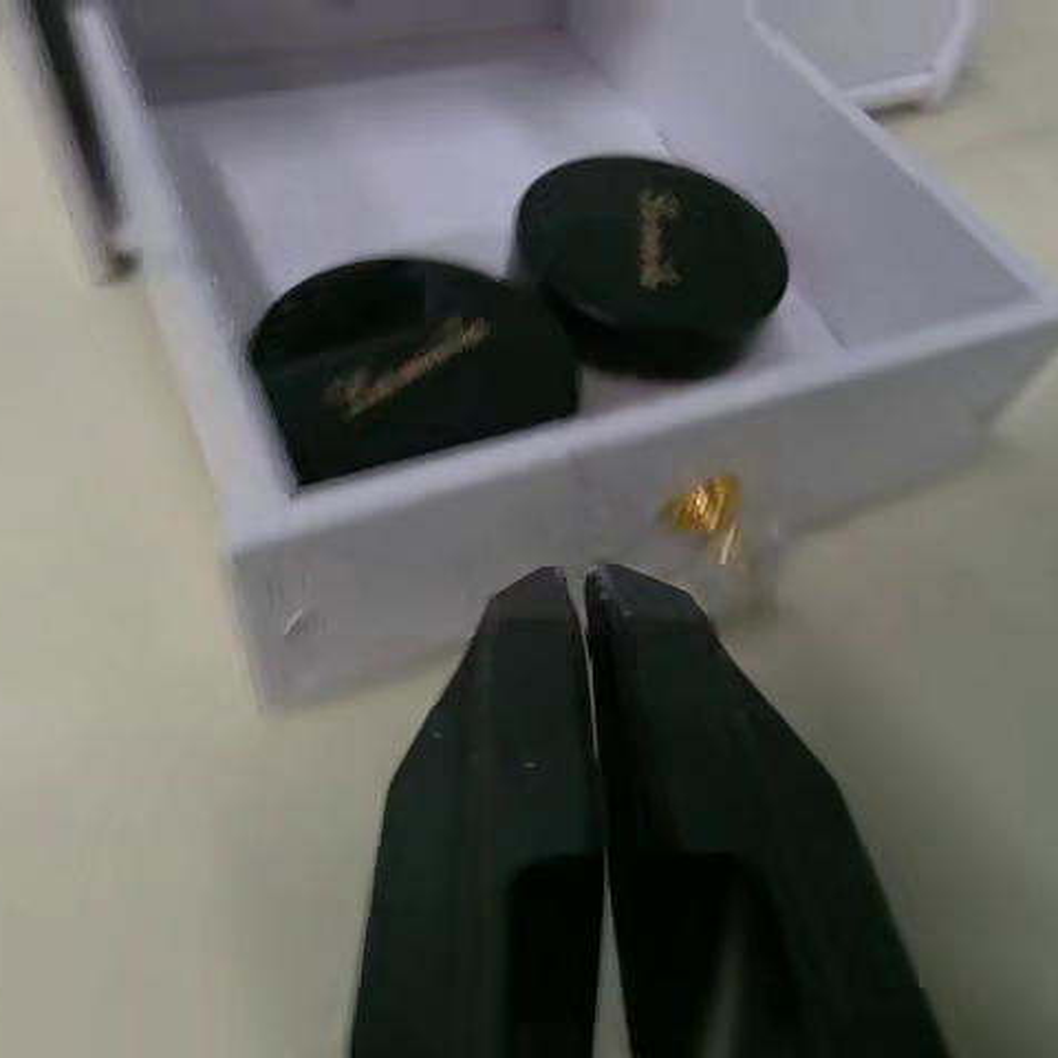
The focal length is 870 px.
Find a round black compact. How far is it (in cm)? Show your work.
Pixel: (660, 270)
Opposite edges: (515, 245), (784, 290)
Size in pixels = sqrt((784 - 515)^2 + (290 - 245)^2) = 273 px
True size: about 5.2 cm
Distance = focal length * true size / size in pixels = 870 * 5.2 / 273 = 16.6 cm
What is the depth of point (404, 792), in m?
0.07
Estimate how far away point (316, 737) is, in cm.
13.8
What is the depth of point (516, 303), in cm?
15.0
